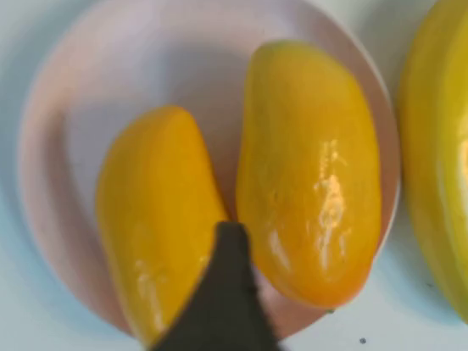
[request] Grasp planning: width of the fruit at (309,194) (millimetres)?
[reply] Looks like 61 millimeters.
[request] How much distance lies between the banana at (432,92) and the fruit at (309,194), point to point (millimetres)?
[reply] ~79 millimeters
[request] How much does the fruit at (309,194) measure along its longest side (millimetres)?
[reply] Approximately 113 millimeters.
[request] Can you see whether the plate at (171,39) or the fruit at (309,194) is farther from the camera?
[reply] The plate, by depth.
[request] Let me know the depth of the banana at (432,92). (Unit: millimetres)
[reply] Depth: 232 millimeters.
